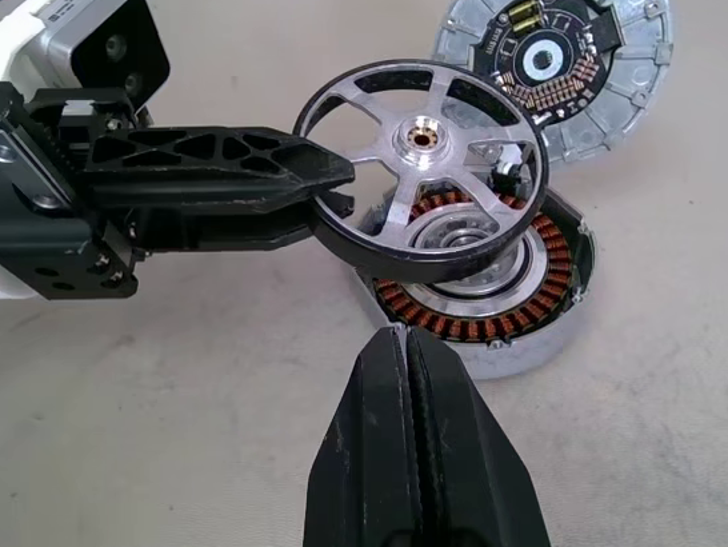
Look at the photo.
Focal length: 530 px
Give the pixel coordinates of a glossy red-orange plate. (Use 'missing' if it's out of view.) missing
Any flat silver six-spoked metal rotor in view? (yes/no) Yes
